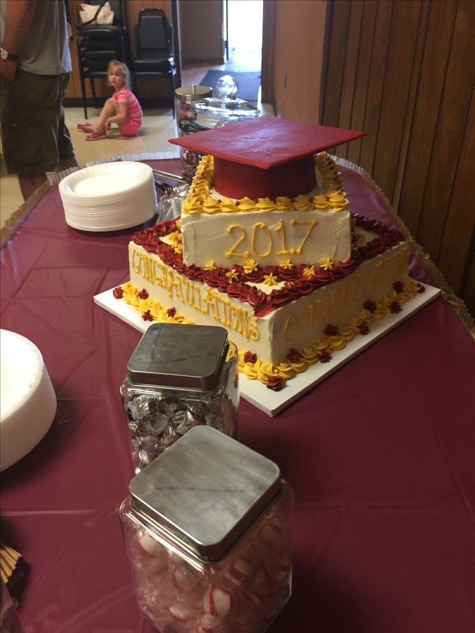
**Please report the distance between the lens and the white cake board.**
~38.8 inches

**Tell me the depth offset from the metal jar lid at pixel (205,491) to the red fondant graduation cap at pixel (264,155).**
~12.2 inches

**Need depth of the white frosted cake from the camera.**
~40.5 inches

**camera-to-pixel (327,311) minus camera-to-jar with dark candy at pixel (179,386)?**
~10.5 inches

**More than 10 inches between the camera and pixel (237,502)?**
yep

